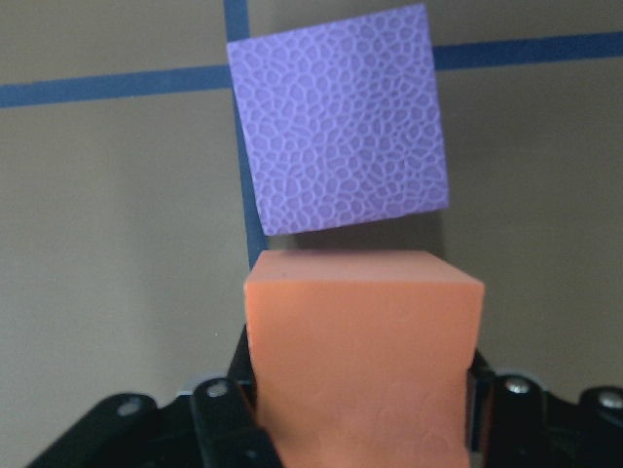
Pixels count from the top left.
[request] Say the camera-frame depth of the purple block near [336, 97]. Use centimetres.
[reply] Approx. 12.6 centimetres
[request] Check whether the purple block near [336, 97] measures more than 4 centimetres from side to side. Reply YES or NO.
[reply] YES
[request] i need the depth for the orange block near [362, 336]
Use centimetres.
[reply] Approx. 11.8 centimetres
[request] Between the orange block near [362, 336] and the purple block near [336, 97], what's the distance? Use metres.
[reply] Approx. 0.065 metres
